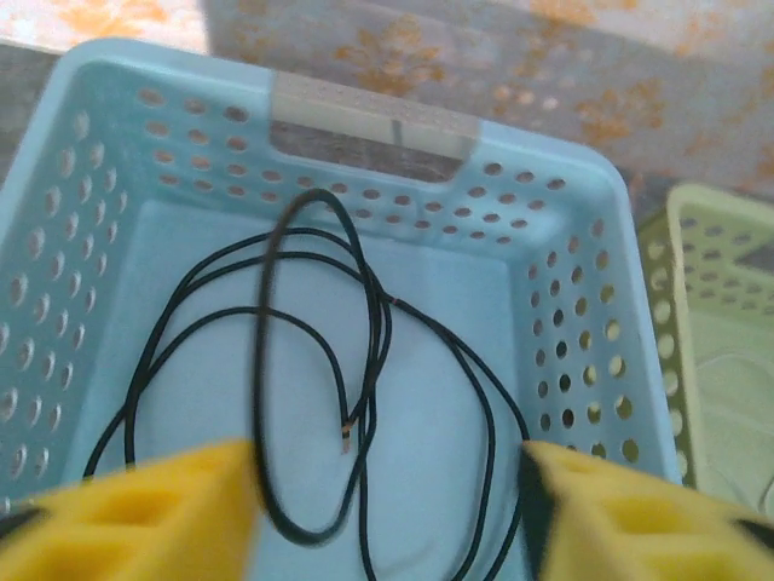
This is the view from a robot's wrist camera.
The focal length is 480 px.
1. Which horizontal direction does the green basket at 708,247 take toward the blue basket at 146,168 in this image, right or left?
left
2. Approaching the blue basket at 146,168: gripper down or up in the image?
up
